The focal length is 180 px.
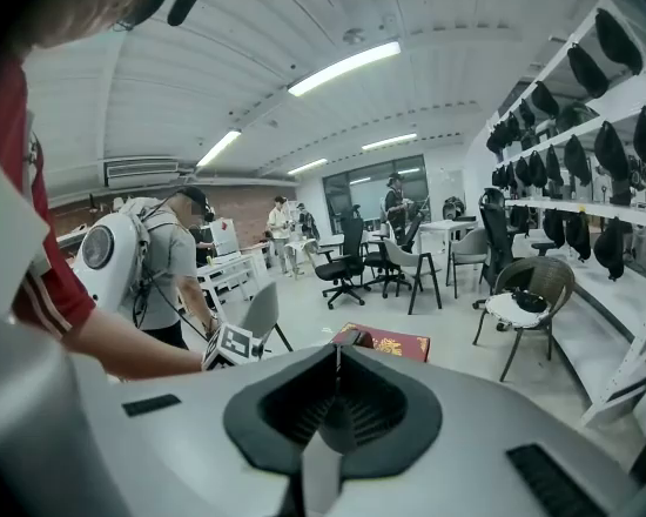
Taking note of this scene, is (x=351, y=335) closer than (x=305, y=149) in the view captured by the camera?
Yes

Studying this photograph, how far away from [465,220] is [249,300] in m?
3.718

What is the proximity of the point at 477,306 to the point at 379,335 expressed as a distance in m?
1.634

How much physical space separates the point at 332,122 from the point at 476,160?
12.202ft

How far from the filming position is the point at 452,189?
3.804 meters

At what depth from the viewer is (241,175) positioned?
178.75 inches

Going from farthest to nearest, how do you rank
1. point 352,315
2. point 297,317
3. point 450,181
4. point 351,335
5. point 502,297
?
point 450,181
point 297,317
point 352,315
point 502,297
point 351,335

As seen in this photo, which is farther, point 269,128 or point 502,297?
point 269,128

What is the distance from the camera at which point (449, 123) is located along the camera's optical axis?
2.849m

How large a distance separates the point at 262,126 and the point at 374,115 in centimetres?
207.2

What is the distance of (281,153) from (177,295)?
388.6 cm

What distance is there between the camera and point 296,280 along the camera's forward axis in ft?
11.393

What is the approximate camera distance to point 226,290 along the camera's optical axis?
12.159 feet

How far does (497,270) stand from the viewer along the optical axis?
105.6 centimetres

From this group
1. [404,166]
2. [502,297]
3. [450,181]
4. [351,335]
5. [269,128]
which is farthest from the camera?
[404,166]

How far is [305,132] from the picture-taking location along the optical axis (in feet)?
10.414

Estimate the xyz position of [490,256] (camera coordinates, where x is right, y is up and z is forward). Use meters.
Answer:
(1.408, 0.019, 1.122)

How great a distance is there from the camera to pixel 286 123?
8.940ft

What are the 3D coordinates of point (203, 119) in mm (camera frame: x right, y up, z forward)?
(-1780, 2006, 1946)

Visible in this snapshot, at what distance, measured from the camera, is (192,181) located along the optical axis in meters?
3.329

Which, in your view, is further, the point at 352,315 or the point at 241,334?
the point at 352,315

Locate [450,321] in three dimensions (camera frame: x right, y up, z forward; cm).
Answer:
(118.8, -59.7, 136.1)

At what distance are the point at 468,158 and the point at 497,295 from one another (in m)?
4.708
